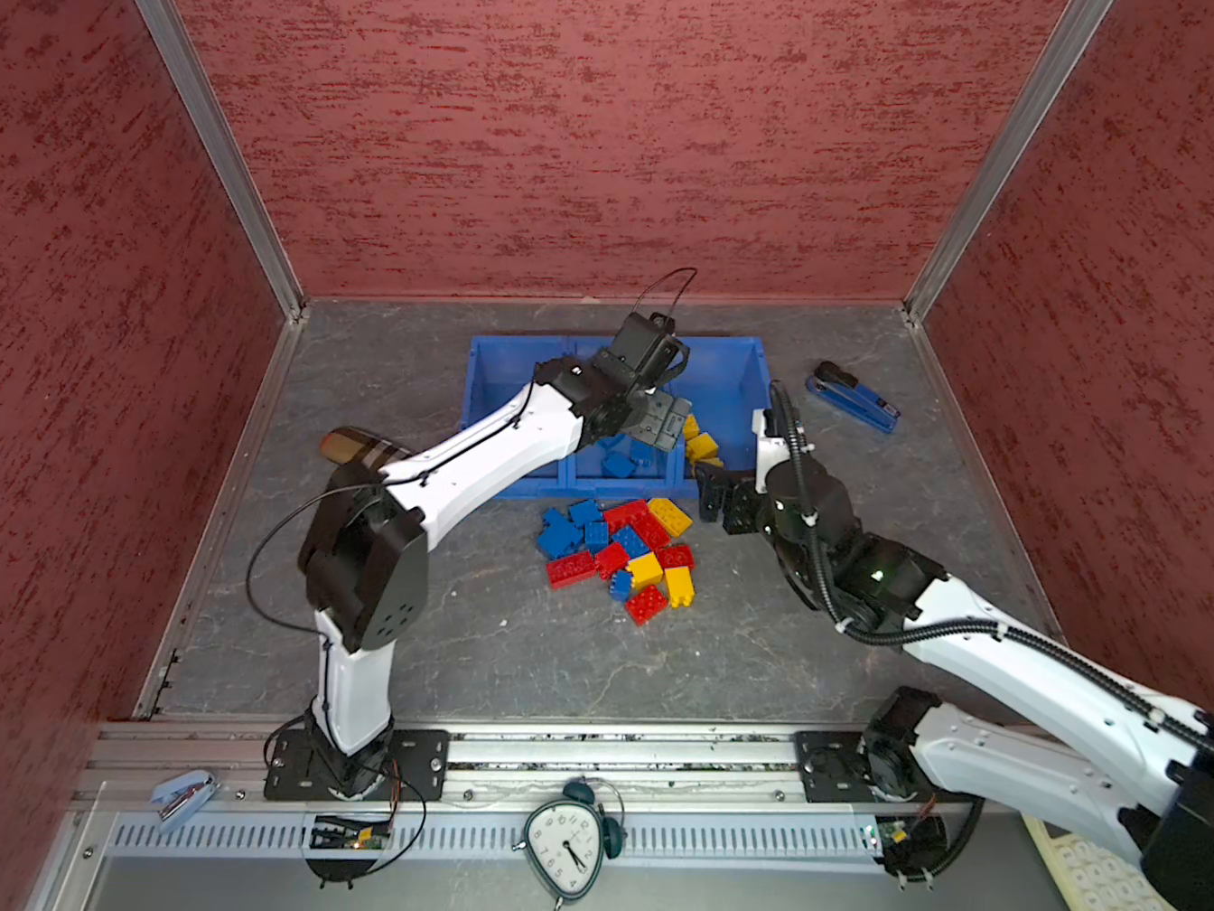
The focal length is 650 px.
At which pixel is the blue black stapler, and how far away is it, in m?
(838, 389), 1.072 m
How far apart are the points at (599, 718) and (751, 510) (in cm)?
33.1
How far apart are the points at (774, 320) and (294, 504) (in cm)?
87.2
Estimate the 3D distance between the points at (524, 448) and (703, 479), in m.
0.266
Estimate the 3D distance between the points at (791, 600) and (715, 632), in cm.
11.7
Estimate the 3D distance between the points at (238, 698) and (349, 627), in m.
0.456
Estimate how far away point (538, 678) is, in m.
0.827
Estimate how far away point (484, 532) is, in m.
0.951
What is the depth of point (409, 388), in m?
1.118
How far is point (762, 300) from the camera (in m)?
1.271
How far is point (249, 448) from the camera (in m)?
1.088
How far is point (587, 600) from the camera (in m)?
0.889
